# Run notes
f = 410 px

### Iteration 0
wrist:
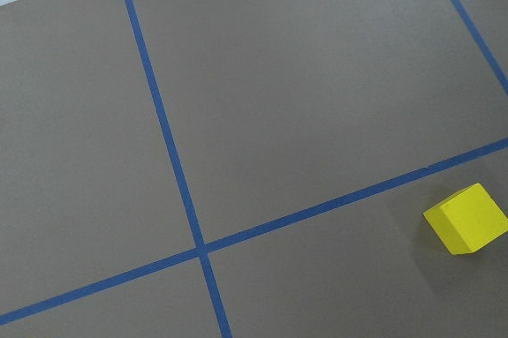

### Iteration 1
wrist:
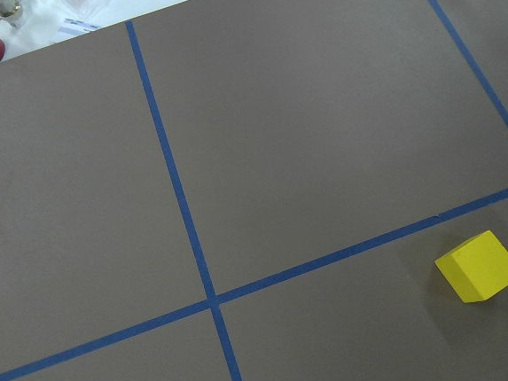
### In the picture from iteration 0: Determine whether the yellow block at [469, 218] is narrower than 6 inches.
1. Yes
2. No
1

